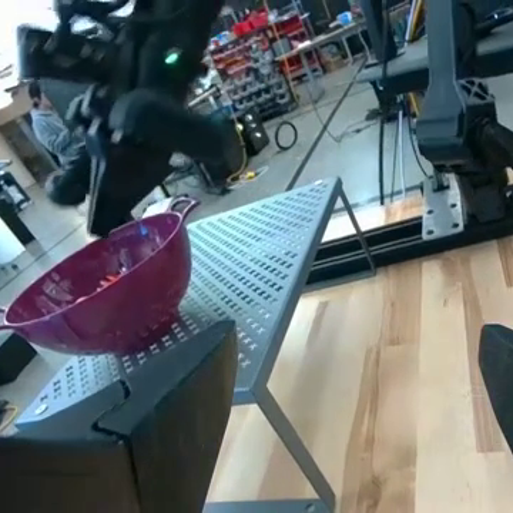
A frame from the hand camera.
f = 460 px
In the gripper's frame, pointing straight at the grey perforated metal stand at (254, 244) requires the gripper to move down.
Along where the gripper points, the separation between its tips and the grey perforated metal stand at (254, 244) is 33.8 cm.
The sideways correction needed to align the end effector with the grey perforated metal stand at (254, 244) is 7.4 cm left.
